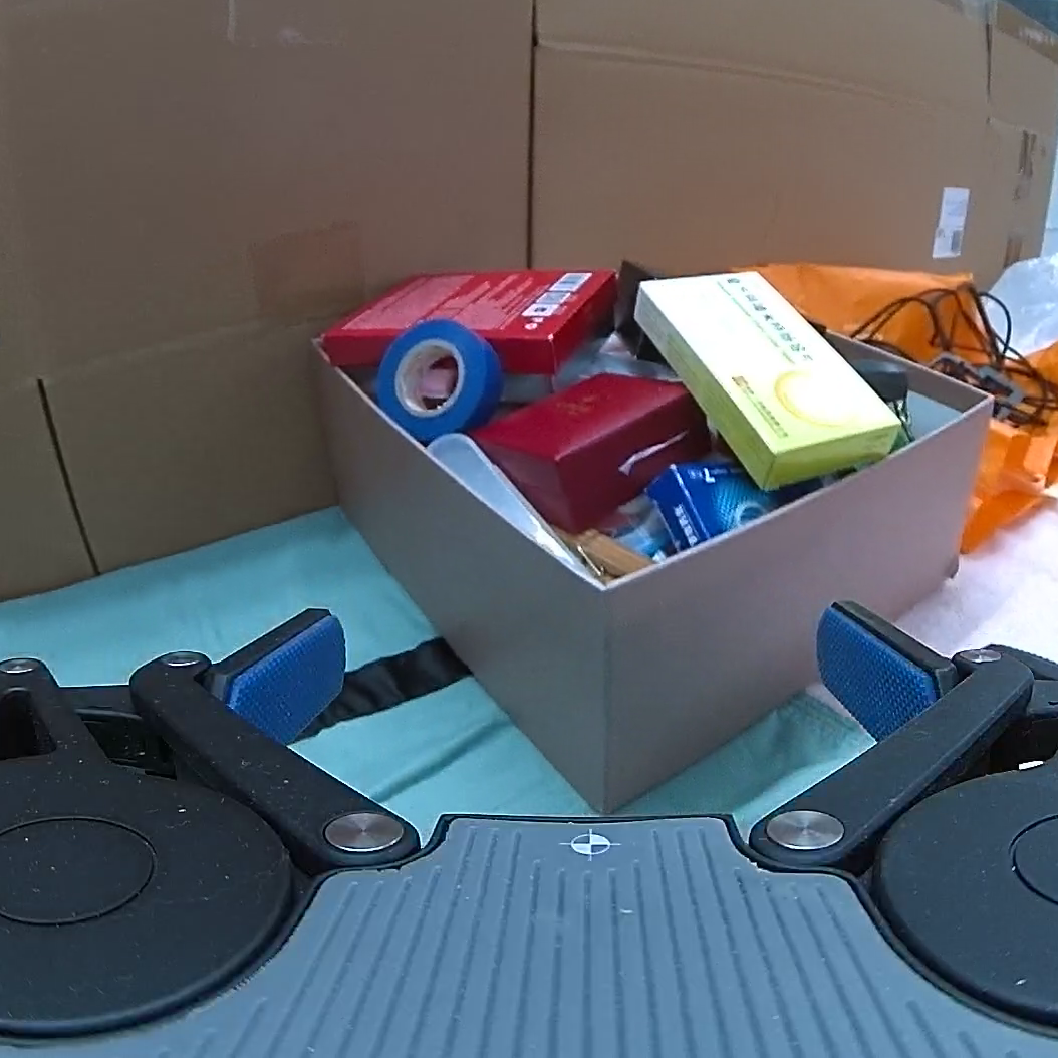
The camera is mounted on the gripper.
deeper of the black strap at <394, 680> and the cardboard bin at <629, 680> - the black strap
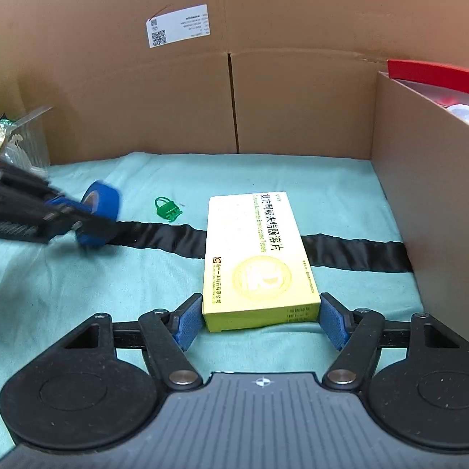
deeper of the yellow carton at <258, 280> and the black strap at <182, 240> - the black strap
